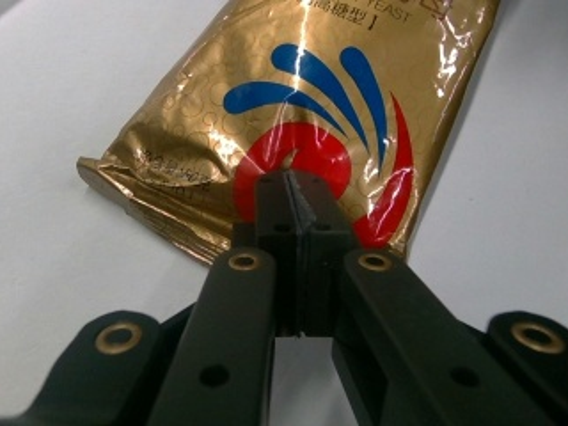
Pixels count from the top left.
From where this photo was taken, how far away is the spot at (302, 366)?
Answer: approximately 9.8 cm
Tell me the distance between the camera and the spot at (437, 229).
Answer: approximately 11.7 cm
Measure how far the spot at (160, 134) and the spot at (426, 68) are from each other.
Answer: approximately 7.7 cm
